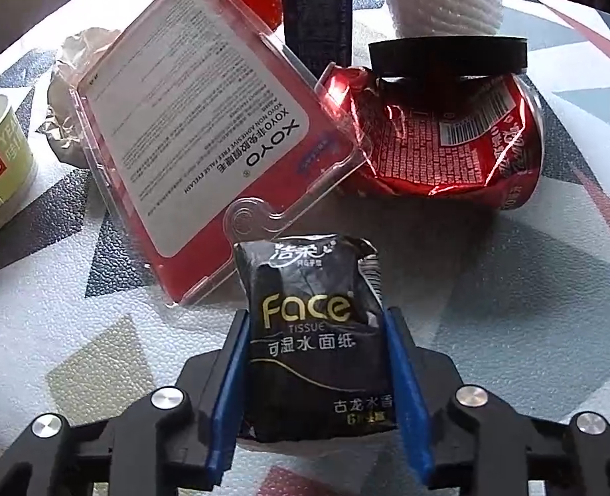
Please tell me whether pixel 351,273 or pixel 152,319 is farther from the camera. Pixel 152,319 is further.
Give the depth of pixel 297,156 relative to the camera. Its depth is about 14.9 centimeters.
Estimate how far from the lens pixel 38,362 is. 15.2 centimeters or so.
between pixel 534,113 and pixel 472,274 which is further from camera It would be pixel 472,274.
